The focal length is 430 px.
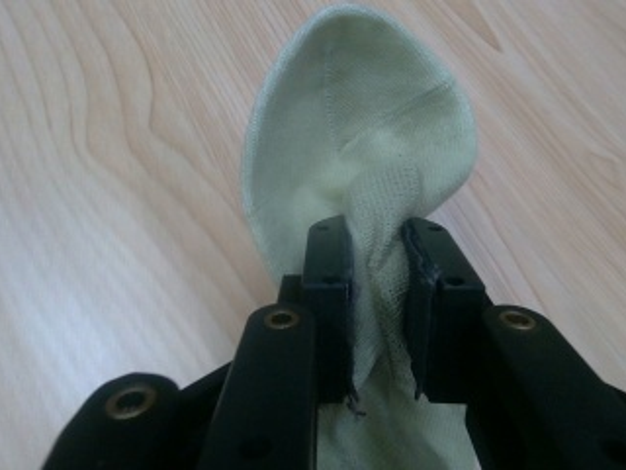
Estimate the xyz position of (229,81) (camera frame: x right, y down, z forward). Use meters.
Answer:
(-0.036, -0.067, 0.185)

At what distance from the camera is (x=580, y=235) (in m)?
0.174

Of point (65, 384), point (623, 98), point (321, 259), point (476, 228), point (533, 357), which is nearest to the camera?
point (533, 357)

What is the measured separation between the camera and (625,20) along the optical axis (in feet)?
0.698

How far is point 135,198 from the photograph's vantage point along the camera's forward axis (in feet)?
0.548

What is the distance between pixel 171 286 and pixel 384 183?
97mm

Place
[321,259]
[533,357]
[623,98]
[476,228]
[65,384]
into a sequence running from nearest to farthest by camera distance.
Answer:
[533,357], [321,259], [65,384], [476,228], [623,98]

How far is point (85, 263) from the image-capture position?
15.8cm

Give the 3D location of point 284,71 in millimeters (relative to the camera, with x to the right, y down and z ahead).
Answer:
(-7, -39, 103)

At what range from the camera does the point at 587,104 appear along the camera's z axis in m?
0.195

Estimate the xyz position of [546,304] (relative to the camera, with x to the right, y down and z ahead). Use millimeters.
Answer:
(93, 28, 164)

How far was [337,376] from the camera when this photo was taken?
3.08 inches

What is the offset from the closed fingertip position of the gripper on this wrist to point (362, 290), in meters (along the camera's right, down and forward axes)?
(-0.003, 0.005, -0.022)

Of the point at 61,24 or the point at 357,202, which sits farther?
the point at 61,24

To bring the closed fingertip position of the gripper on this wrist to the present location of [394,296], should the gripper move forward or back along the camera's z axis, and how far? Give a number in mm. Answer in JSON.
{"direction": "back", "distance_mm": 22}

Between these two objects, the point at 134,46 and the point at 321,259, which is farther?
the point at 134,46

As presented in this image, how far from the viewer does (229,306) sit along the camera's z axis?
0.157 m

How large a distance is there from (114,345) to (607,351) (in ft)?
0.605

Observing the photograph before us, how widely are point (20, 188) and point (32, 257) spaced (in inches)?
1.11

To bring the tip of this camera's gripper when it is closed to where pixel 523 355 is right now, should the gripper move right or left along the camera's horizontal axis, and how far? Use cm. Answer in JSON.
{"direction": "right", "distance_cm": 1.8}

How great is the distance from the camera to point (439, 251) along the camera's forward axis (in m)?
0.085

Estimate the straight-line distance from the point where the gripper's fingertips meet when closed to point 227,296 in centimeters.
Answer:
6.6

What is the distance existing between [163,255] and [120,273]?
0.016 metres

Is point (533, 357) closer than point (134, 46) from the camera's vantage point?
Yes

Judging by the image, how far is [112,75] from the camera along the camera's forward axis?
0.182 meters

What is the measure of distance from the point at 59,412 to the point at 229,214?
87mm
